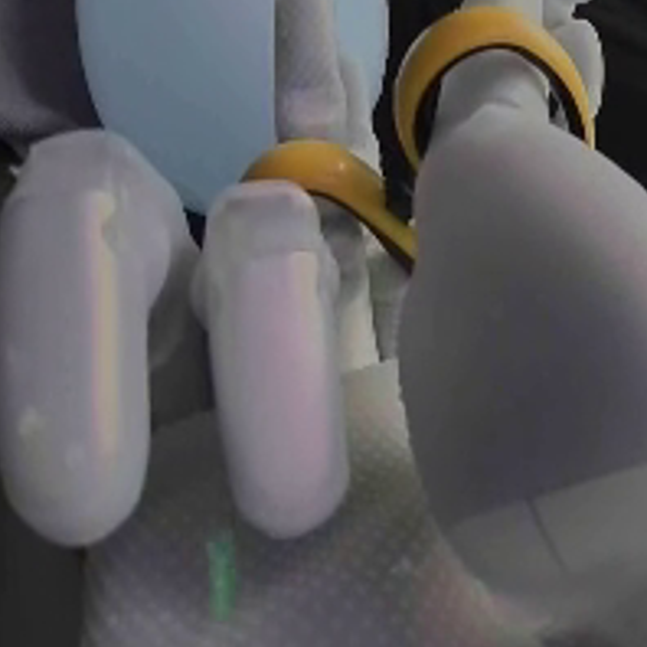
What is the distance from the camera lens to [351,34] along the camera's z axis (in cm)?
18.3

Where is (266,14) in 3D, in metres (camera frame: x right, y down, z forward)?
(-0.027, -0.093, 0.156)

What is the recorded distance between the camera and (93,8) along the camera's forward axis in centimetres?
16.2

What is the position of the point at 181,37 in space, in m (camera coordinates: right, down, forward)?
(-0.061, -0.085, 0.159)

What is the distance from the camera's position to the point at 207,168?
0.649ft

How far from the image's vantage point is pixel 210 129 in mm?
183

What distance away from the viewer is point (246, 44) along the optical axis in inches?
6.33

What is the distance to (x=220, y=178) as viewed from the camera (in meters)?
0.201

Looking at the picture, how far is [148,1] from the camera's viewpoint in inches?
5.97

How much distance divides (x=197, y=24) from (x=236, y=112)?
34 mm

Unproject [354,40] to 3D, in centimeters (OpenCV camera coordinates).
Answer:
(1.1, -10.3, 18.6)

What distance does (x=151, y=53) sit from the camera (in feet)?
0.537

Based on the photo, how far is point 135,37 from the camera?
16.1 centimetres
